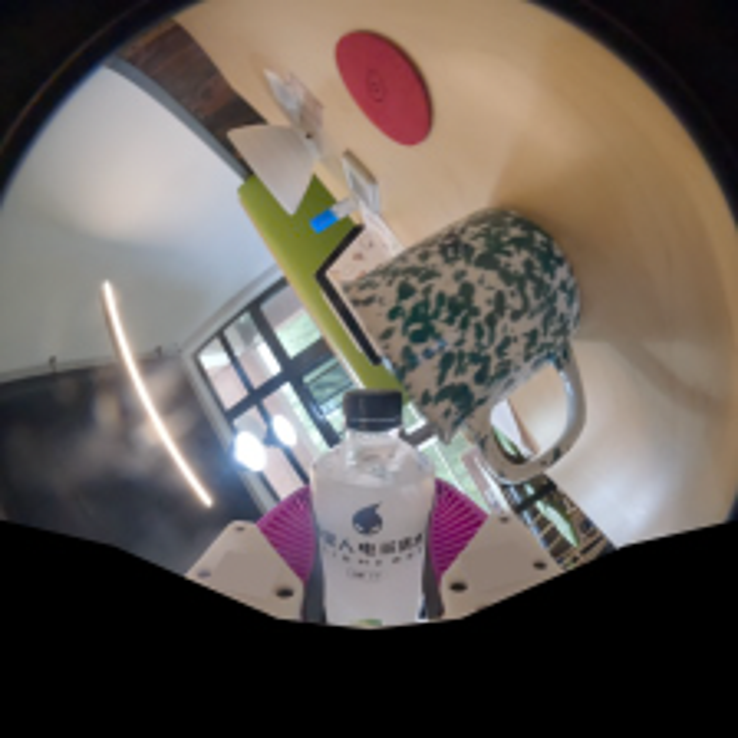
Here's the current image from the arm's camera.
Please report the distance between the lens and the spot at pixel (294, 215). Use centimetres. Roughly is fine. 110 centimetres.
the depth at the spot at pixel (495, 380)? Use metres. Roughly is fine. 0.10 metres.
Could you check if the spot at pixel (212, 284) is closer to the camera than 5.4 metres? Yes.
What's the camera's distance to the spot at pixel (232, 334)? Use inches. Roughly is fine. 127 inches.
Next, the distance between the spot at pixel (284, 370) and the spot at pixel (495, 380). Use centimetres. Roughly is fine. 325 centimetres.
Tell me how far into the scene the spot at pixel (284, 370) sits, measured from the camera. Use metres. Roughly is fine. 3.19 metres.
